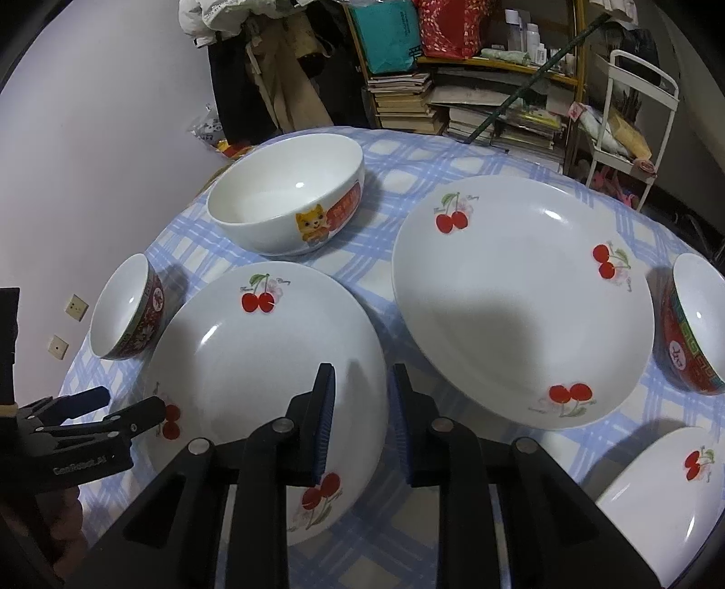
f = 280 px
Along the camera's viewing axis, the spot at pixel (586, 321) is 14.2 centimeters out.
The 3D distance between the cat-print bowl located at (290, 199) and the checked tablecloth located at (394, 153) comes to 12.7 centimeters.
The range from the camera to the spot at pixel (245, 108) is 73.4 centimeters.
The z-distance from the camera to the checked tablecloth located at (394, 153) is 27.9 centimeters.
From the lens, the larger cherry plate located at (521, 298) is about 16.3 centimeters away.
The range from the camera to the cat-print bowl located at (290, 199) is 25.3 centimeters.
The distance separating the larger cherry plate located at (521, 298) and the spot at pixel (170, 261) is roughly 35.9 centimeters.
